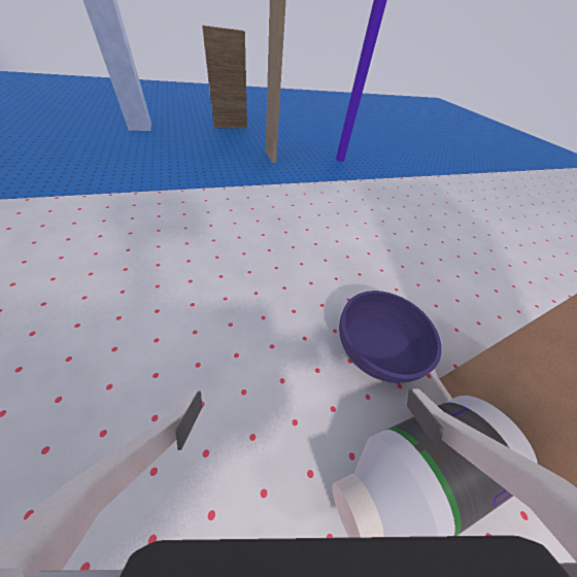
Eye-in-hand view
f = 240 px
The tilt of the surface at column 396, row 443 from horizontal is 46°.
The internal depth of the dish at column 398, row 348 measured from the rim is 2.7 cm.
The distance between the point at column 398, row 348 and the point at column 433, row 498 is 12.7 cm.
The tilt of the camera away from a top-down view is 41°.
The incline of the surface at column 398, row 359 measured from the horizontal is 0°.
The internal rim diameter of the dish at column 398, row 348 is 8.3 cm.
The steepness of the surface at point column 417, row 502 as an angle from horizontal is 35°.
